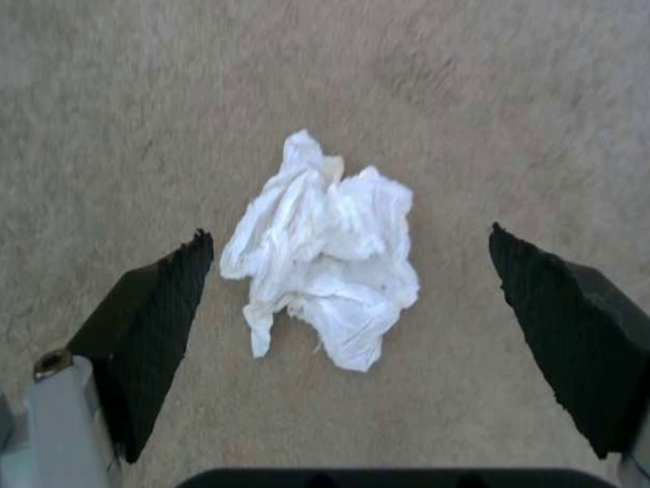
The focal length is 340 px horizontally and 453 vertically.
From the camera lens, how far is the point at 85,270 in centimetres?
19.7

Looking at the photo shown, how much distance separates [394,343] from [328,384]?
0.141 feet

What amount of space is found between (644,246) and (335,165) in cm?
19.9

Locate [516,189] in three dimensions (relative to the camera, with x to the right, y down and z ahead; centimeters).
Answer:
(12.0, -2.6, 21.3)

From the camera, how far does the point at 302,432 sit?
0.643ft

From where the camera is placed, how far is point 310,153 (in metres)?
0.200

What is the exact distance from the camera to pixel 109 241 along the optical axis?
0.652 feet

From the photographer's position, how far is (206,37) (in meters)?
0.212

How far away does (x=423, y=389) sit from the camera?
20.1cm

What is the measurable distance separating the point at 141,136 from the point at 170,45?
0.153 feet

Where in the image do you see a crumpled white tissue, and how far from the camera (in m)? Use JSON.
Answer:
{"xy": [325, 252], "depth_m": 0.194}

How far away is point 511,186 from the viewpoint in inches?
8.37

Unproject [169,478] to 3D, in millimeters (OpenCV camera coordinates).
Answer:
(-89, 100, 193)

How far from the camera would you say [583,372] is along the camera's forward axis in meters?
0.084

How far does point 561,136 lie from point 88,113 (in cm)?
29.4
